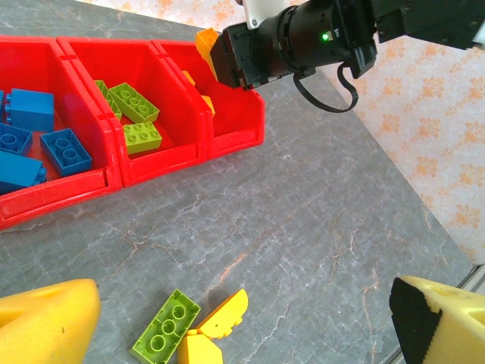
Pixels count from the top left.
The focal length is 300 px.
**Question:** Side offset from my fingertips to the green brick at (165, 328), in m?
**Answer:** Looks like 0.071 m left.

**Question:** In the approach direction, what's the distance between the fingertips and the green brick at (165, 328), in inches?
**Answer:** 4.7 in in the pointing direction.

